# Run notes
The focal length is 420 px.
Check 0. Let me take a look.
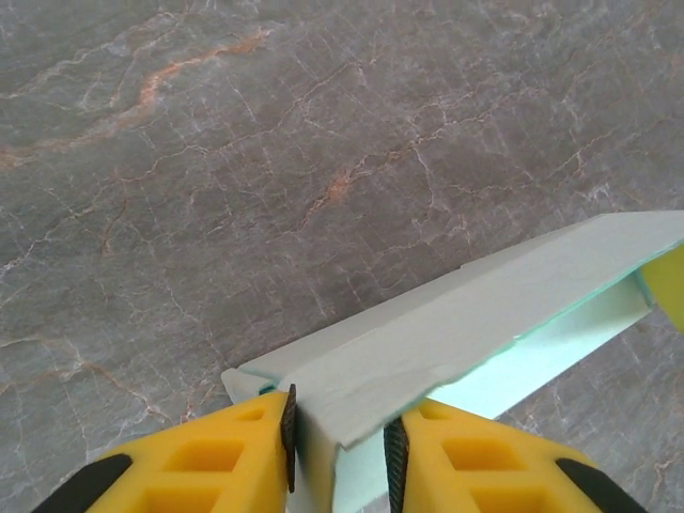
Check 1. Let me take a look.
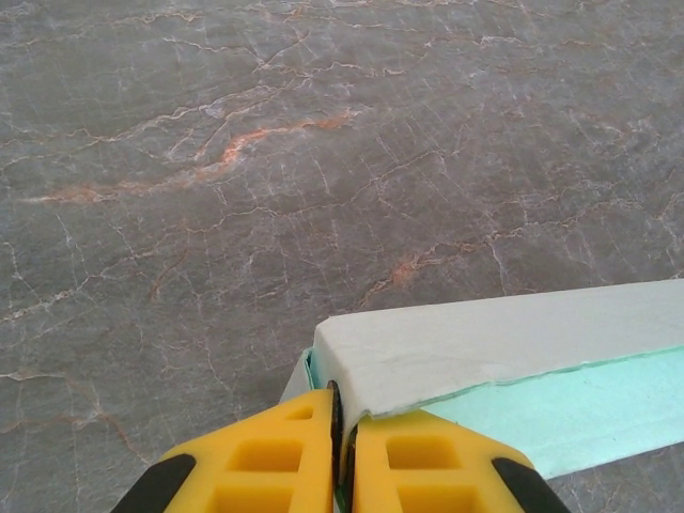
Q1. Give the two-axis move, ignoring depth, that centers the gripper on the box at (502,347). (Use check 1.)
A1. Right: 0.038 m, then up: 0.009 m

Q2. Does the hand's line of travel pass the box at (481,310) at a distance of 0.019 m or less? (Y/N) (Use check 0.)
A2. N

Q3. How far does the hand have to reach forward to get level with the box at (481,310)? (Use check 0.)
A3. 0.029 m

